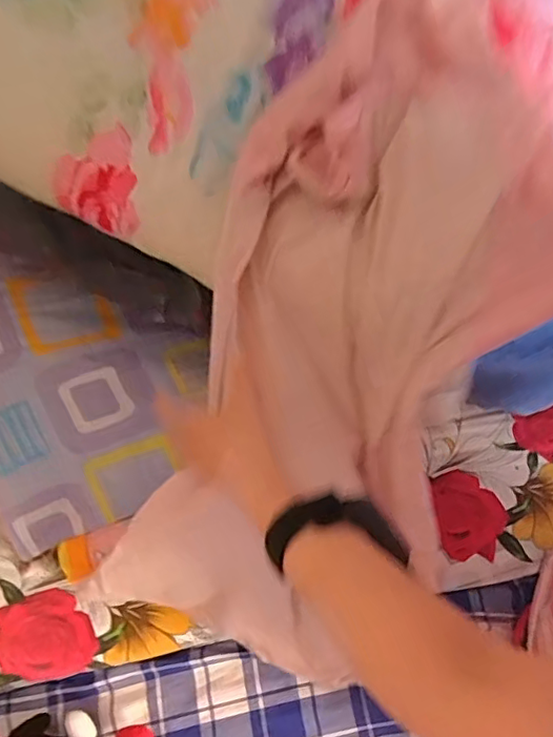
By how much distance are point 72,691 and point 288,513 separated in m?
0.568

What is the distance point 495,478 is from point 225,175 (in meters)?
0.518

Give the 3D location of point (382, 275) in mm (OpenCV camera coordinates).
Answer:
(99, -71, 574)

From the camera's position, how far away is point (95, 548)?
76.5 cm

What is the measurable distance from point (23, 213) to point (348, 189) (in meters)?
0.424

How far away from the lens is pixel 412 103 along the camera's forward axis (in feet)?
1.915

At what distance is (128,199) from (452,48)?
323 millimetres

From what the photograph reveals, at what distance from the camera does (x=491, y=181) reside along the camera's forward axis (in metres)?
0.568

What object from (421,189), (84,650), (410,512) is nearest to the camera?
(421,189)

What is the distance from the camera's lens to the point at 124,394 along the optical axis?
0.822m

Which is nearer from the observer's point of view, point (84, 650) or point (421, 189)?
point (421, 189)

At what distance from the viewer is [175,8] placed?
671mm

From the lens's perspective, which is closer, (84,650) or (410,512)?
(410,512)

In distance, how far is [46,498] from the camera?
789mm

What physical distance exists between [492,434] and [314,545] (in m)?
0.602

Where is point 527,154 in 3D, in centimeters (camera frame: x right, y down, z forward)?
(22.4, -17.4, 57.3)

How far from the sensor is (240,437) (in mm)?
608

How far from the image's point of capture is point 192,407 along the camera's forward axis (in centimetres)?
81.7

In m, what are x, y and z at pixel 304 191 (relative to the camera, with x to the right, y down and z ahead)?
(0.032, -0.146, 0.622)

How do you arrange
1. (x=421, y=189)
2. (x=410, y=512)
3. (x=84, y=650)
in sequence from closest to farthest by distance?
(x=421, y=189) < (x=410, y=512) < (x=84, y=650)

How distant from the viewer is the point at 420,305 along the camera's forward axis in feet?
1.901

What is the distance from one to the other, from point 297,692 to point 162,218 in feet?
1.865
